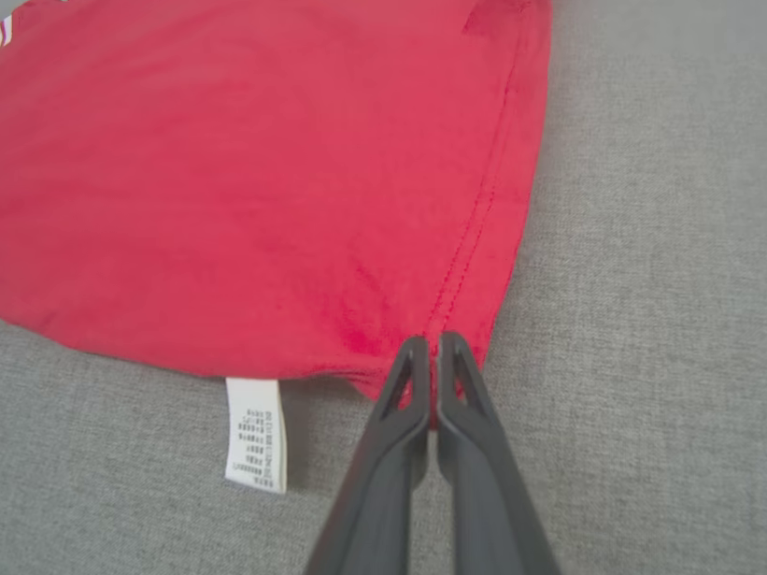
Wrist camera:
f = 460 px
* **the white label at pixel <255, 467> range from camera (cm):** 13
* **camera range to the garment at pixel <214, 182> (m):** 0.20
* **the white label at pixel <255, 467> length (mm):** 30
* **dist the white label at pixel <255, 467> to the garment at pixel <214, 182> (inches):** 5
